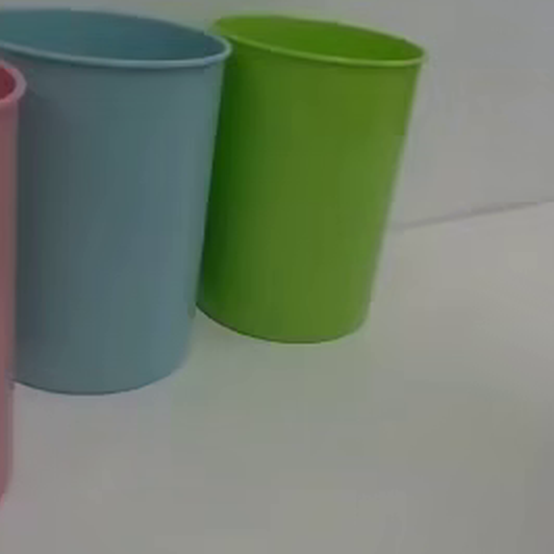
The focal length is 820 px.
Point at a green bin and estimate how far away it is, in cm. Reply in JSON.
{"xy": [309, 140], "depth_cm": 56.3}
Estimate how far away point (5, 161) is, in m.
0.363
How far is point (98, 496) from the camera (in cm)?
46.0
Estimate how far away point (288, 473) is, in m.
0.496
